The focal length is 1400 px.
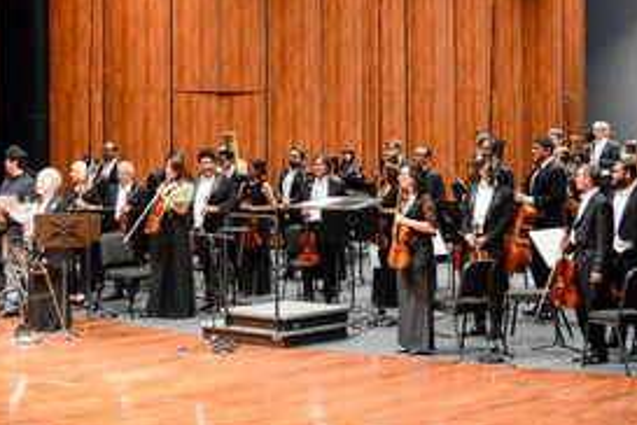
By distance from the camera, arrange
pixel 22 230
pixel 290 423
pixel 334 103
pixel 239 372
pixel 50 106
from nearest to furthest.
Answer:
pixel 290 423 < pixel 239 372 < pixel 22 230 < pixel 50 106 < pixel 334 103

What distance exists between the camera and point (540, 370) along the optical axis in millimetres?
8927

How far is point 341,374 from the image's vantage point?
28.7 ft

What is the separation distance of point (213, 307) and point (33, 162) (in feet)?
13.7

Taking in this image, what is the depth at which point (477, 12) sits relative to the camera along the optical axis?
65.6 feet

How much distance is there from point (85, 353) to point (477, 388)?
9.27 feet

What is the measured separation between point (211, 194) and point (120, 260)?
0.92 meters

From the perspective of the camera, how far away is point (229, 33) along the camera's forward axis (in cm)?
1592

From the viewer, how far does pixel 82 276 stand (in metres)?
12.0

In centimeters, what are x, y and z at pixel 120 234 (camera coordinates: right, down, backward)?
(-161, 18, -1133)

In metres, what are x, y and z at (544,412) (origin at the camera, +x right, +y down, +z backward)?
(1.20, 1.06, -7.64)

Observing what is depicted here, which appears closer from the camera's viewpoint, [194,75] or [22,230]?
[22,230]

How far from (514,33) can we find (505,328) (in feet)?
37.2

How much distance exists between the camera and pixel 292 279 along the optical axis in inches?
513

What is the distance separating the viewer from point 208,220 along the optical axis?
1151 centimetres

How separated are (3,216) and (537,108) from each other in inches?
467

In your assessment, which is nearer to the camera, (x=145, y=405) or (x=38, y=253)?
(x=145, y=405)

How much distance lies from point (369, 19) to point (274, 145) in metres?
2.53

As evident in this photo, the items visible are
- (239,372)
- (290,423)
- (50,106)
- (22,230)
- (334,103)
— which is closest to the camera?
(290,423)

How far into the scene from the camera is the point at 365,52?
1809 cm

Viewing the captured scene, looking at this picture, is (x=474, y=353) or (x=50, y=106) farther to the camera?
(x=50, y=106)

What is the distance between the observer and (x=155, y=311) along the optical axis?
1133 cm

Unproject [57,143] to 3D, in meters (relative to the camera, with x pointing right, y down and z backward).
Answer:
(-2.65, -0.69, -14.10)
